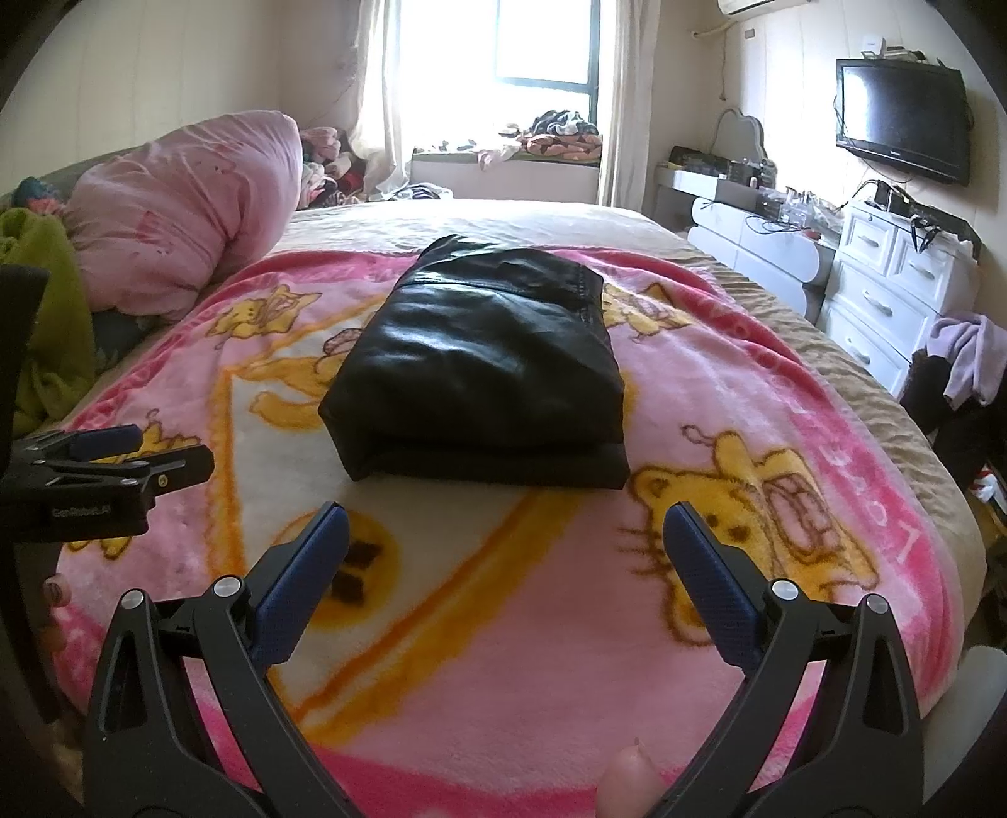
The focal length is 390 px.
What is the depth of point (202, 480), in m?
0.142
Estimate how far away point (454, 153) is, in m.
2.434
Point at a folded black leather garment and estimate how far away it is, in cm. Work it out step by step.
Position in the image: (484, 371)
Edges: (347, 355), (618, 364)
Size in the image = sqrt((618 - 347)^2 + (364 - 355)^2) = 271 px
True size ≈ 18.6 cm
Distance = focal length * true size / size in the image = 390 * 18.6 / 271 = 26.8 cm
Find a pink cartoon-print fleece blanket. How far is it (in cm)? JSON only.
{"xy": [565, 630], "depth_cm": 17.8}
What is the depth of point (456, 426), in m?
0.238
